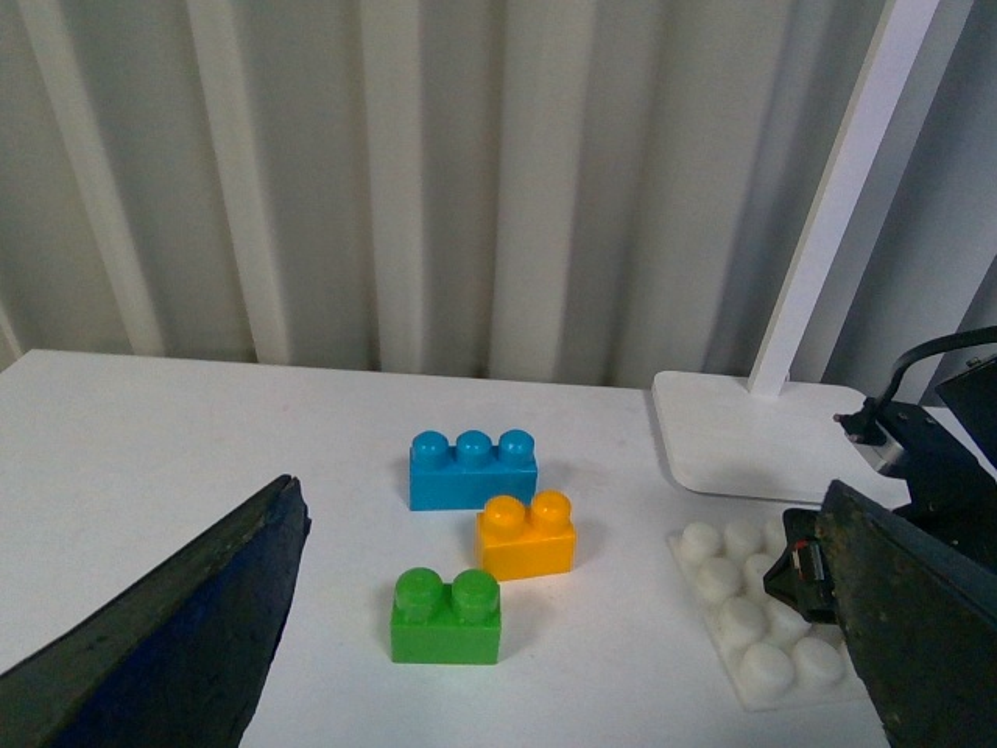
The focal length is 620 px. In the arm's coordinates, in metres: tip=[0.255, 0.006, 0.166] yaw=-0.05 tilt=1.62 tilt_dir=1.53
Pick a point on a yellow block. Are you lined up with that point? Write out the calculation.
Yellow block: pixel (528, 535)
Where the gripper would land, going straight down: below the picture
Offset right in the picture ~ 0.016 m
Offset up in the picture ~ 0.242 m
Picture right, in the arm's axes = (cos(yaw), sin(yaw)) = (cos(-0.05), sin(-0.05)) = (0.999, -0.050)
Picture up, in the arm's axes = (-sin(yaw), cos(yaw)) = (0.050, 0.999)
Move = offset right * picture right + offset up * picture up = 0.016 * (0.999, -0.050) + 0.242 * (0.050, 0.999) = (0.028, 0.241) m
New position = tip + move = (0.255, 0.006) + (0.028, 0.241) = (0.283, 0.247) m
Distance to move = sqrt(0.028**2 + 0.241**2) = 0.243 m
Lined up (within 0.02 m)? 0.243 >= 0.02, so no
